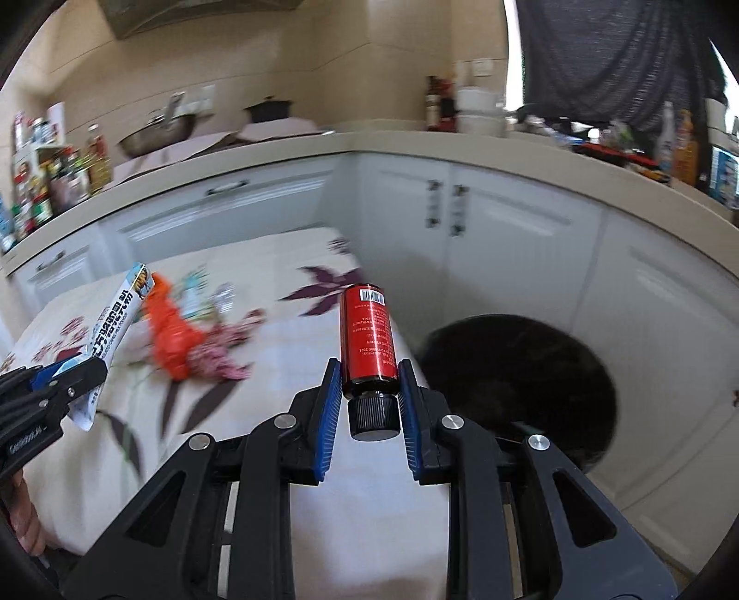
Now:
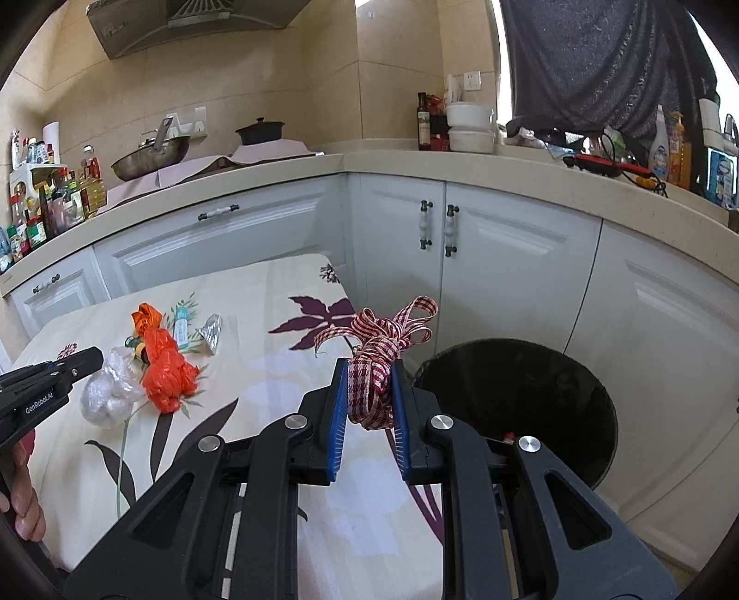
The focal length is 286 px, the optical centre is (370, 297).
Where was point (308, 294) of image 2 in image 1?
[317, 265]
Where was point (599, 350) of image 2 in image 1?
[600, 333]
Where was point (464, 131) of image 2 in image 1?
[473, 115]
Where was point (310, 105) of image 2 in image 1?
[318, 85]
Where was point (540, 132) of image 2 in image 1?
[548, 120]
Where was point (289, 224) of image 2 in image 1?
[296, 200]
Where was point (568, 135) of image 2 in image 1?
[577, 125]
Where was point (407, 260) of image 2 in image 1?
[413, 237]
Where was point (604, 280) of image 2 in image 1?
[607, 265]
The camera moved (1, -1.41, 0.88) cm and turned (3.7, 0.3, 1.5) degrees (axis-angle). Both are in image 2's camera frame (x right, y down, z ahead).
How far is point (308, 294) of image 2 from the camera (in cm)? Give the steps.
Same point in image 1: (317, 265)
Lens distortion: small
With the camera's turn undone = (317, 265) rotated by (-3.7, -0.3, -1.5) degrees = (315, 285)
Shift in y = 285 - 294 = -9 px, too small to triangulate
Depth ≈ 38.7 cm
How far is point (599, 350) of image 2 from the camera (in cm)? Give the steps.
Same point in image 1: (600, 333)
Lens distortion: too large to triangulate
Depth ≈ 37.9 cm
